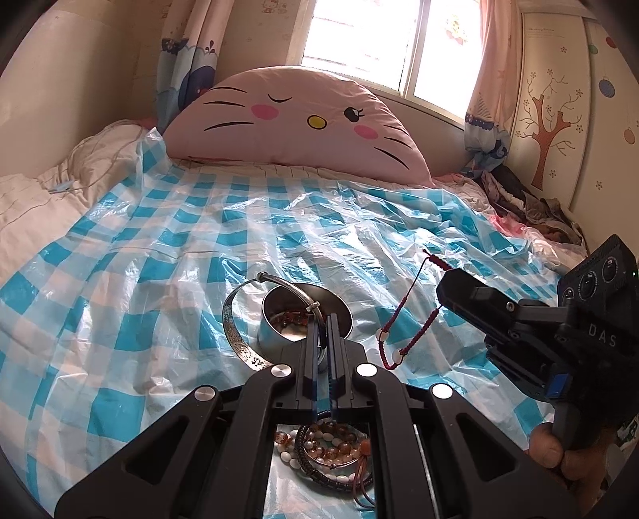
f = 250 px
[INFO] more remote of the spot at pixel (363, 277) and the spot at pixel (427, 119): the spot at pixel (427, 119)
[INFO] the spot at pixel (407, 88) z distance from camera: 109.7 cm
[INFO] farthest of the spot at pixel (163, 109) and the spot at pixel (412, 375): the spot at pixel (163, 109)
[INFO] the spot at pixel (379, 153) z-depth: 87.7 cm
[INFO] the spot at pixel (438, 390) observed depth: 6.4 cm
